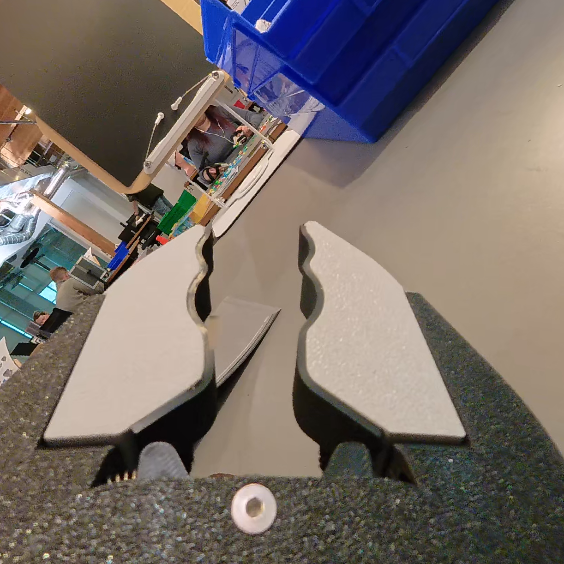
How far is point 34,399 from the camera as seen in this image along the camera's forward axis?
2.64 inches

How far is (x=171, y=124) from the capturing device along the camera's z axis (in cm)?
61.8

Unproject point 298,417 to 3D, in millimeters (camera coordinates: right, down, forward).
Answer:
(3, 28, 80)

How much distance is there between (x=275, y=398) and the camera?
0.716 feet

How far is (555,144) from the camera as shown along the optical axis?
0.550 feet

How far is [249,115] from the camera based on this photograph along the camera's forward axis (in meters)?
2.302

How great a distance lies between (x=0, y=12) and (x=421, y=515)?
94.4 cm

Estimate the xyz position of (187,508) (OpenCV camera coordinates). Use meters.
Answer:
(-0.013, 0.030, 0.051)

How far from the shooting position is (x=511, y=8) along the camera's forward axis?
276mm

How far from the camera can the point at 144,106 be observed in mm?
609

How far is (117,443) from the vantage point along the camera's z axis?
0.062 meters

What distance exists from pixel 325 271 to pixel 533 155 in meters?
0.136

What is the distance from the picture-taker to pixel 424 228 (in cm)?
20.3

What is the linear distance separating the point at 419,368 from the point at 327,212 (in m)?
0.251

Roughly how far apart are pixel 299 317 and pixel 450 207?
0.112m

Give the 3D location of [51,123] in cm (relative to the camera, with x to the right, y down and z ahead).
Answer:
(-40.8, -28.2, 61.1)
